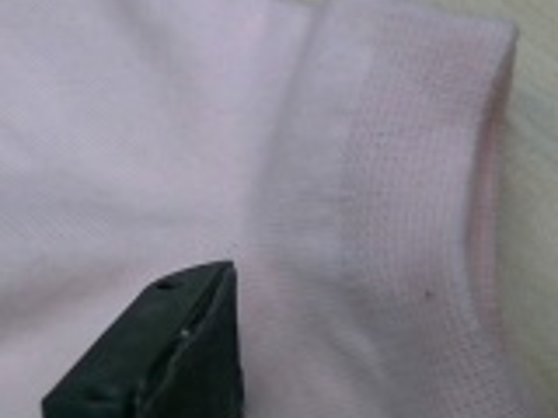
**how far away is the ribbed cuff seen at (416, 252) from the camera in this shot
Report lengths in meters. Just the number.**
0.110

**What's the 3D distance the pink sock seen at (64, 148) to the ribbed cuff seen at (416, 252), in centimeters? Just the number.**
6.2

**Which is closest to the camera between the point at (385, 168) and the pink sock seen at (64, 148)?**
point at (385, 168)

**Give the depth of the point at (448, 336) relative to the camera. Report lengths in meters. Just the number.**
0.111

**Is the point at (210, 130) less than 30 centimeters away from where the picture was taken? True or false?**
true

